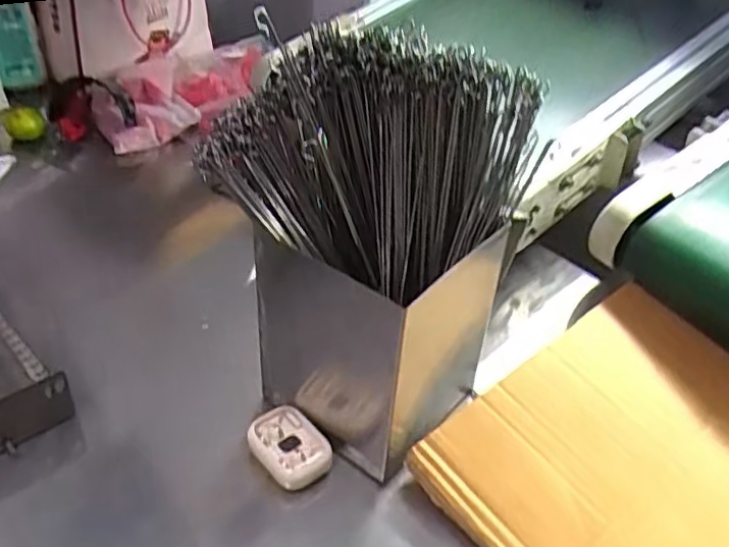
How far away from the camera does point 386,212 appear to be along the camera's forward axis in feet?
1.815

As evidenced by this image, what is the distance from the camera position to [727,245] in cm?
70.6

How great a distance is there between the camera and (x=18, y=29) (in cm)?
108.4

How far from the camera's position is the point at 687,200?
749 mm

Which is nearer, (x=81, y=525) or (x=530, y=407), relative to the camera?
(x=530, y=407)

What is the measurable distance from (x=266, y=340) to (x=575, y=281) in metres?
0.533

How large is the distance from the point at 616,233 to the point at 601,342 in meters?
0.133

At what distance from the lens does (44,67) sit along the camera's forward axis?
1.103 meters

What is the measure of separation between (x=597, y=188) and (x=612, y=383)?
0.972 feet

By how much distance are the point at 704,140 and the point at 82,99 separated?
0.907 metres

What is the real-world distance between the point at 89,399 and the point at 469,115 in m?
0.985

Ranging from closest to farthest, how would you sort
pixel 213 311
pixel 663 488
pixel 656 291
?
1. pixel 663 488
2. pixel 656 291
3. pixel 213 311

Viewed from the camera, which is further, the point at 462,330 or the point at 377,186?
the point at 462,330

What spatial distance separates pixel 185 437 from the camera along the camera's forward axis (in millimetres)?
1242

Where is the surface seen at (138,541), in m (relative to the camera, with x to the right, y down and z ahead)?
(-0.448, 0.531, 1.363)

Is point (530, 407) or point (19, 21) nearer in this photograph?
point (530, 407)

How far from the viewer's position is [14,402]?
0.582 m

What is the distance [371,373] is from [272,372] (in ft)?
0.301

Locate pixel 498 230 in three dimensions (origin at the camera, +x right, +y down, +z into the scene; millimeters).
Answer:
(110, -35, 563)

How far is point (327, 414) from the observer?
641mm

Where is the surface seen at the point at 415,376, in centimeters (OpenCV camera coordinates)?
(4.3, 8.7, 57.7)

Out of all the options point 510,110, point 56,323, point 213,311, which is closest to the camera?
point 510,110

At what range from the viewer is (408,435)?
2.047 feet
